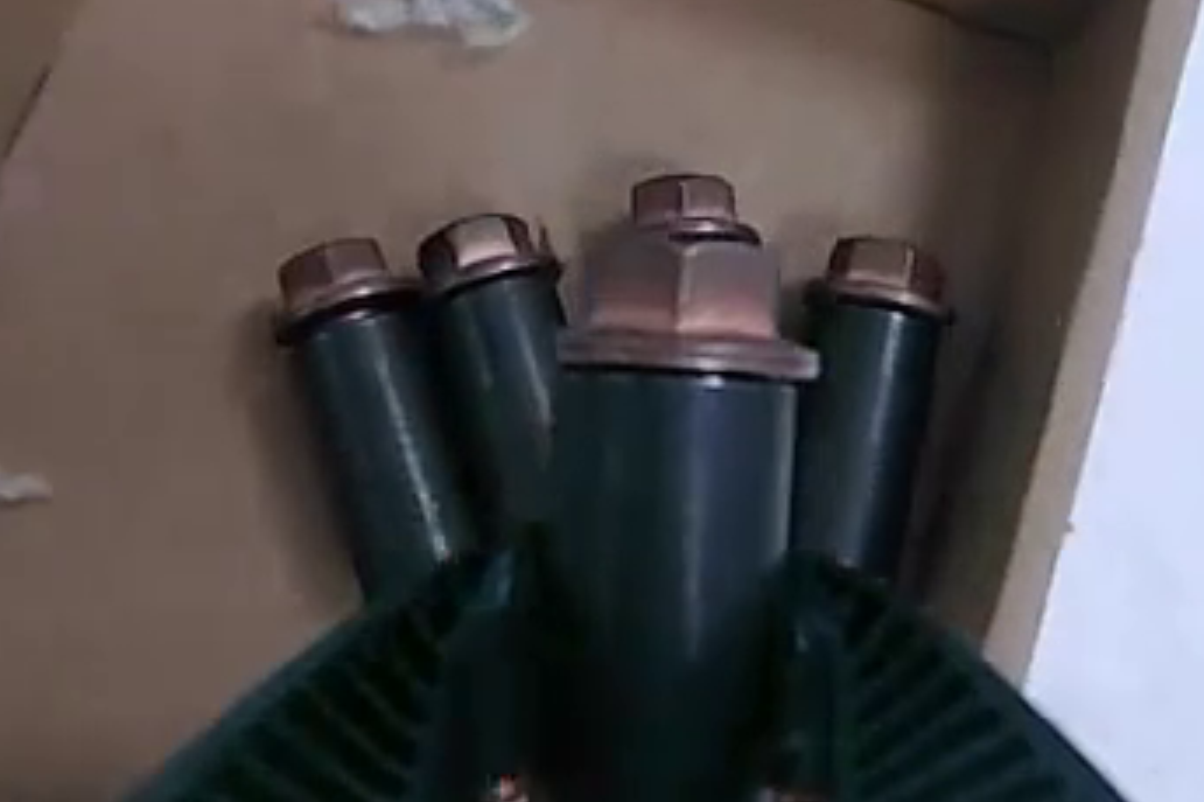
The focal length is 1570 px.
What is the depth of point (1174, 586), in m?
0.22
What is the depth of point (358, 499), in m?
0.20
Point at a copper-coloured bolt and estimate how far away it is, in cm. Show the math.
Pixel: (694, 201)
Endpoints: (630, 200), (735, 209)
Apparent size = sqrt((735 - 630)^2 + (209 - 200)^2) = 105 px
Physical size ≈ 1.5 cm
Depth = focal length * physical size / apparent size = 1570 * 1.5 / 105 = 22.4 cm
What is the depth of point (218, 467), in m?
0.22
